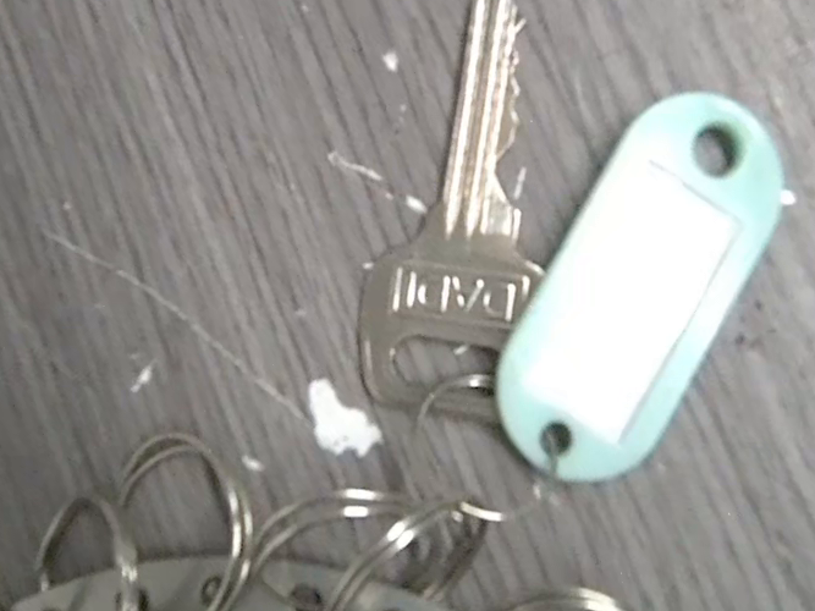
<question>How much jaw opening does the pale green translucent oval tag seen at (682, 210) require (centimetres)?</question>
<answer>2.2</answer>
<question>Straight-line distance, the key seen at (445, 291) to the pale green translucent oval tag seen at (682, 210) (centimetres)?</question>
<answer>3.1</answer>
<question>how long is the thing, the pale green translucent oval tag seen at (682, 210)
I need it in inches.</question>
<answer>1.9</answer>
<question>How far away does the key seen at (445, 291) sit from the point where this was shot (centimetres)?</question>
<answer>10.7</answer>
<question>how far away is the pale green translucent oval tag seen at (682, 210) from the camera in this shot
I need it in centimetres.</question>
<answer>10.2</answer>
